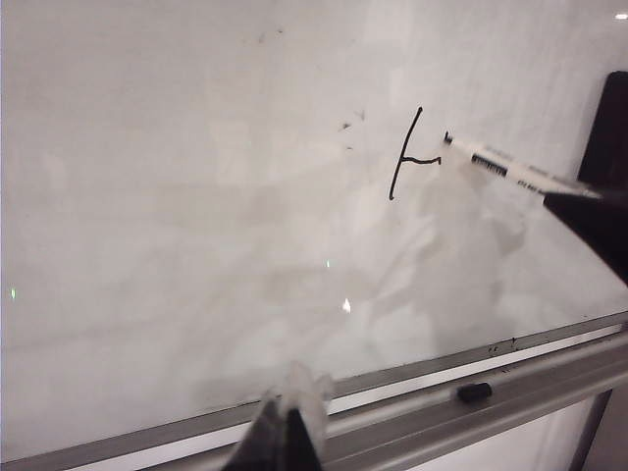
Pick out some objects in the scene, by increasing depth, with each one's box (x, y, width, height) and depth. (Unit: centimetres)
whiteboard: [2, 0, 626, 460]; 28.5 cm
black marker cap: [457, 383, 36, 20]; 46.9 cm

